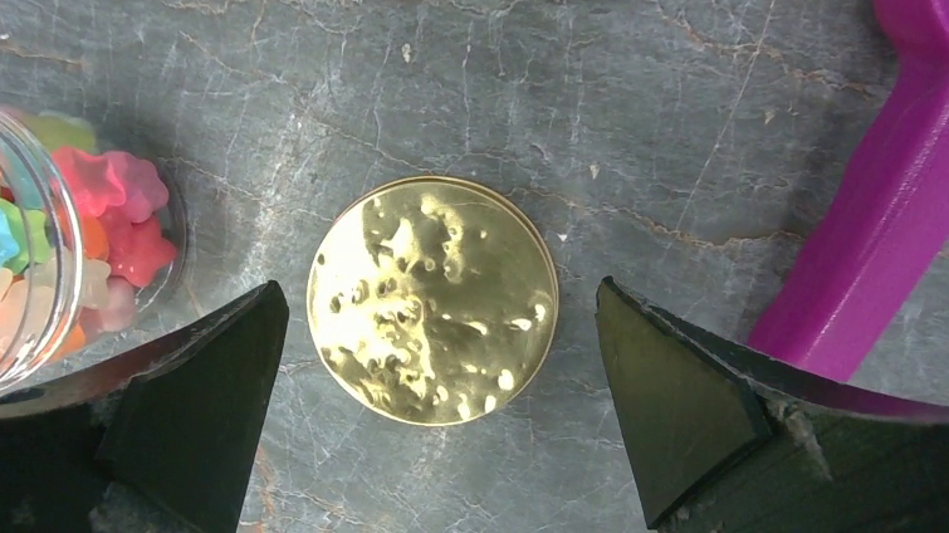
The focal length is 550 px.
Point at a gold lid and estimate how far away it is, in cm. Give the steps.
Location: (431, 280)
Edge pixels: (307, 301), (557, 301)
Apparent size = 557 - 307 = 250 px
True size ≈ 8.2 cm
Depth = focal length × true size / apparent size = 550 × 8.2 / 250 = 18.0 cm
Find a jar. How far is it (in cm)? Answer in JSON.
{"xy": [50, 230], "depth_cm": 14.0}
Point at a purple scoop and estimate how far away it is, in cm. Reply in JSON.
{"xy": [913, 174], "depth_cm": 13.5}
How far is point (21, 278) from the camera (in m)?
0.144
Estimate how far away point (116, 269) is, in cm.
16.4
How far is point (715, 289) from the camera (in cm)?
18.1
